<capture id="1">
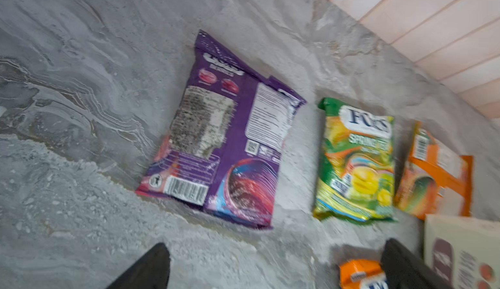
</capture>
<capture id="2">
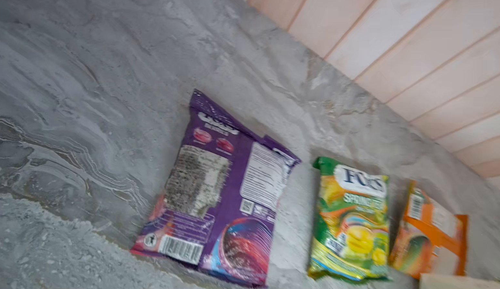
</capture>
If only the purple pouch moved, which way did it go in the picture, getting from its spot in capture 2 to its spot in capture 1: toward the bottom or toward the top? toward the top
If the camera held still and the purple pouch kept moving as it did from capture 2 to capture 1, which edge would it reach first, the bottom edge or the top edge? the top edge
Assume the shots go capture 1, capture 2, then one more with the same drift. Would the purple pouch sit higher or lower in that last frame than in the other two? lower
